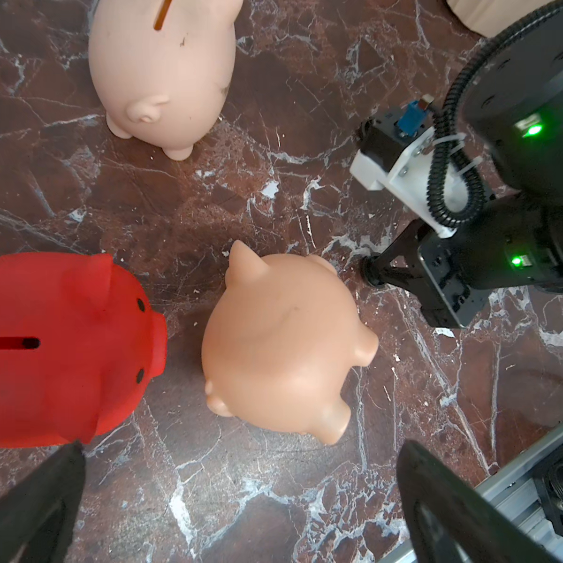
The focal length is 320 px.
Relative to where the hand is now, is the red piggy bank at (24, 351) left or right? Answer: Left
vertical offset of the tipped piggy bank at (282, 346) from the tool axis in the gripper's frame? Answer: Down 2.5 cm
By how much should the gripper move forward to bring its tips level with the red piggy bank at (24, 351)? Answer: 4.8 cm
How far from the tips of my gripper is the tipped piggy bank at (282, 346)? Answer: 9.0 cm
